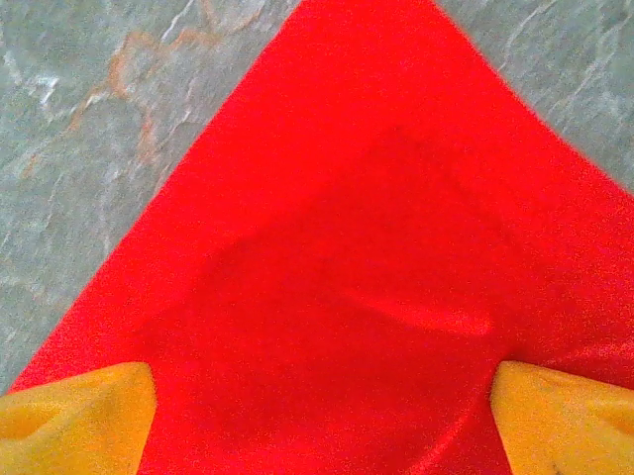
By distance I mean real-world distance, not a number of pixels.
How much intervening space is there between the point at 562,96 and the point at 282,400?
9.6cm

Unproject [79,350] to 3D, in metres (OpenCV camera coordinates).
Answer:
(-0.067, 0.032, 0.106)

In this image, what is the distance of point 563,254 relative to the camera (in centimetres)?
8.1

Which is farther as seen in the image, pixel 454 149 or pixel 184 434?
pixel 184 434

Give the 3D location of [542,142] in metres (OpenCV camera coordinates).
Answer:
(0.045, -0.019, 0.079)

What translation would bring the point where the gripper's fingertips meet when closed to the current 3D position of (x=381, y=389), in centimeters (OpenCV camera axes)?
(1.5, 0.3, 0.1)

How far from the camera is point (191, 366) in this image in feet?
0.33

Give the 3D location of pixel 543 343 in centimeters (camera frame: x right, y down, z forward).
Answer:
(4.9, 2.4, 8.4)

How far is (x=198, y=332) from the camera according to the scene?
98 millimetres

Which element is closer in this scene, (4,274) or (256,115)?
(256,115)

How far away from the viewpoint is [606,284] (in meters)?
0.08

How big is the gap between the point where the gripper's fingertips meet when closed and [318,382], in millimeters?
4

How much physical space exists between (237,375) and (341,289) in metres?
0.04

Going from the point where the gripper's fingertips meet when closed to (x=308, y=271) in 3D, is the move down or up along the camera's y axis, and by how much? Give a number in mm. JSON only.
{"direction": "up", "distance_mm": 26}

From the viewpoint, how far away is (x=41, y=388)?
0.08m

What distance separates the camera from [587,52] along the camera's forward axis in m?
0.08

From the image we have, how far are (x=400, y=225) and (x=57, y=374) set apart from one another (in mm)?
106

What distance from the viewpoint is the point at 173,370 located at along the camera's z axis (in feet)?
0.33

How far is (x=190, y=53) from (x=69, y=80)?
1.27 inches

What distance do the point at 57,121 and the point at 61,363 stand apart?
67 mm

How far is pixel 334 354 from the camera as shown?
0.311ft

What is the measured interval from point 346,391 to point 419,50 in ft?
0.26

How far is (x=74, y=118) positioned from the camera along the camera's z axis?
96 mm

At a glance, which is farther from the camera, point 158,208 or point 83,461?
point 158,208

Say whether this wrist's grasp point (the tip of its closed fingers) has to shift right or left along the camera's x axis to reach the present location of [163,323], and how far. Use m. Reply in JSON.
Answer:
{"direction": "left", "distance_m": 0.041}
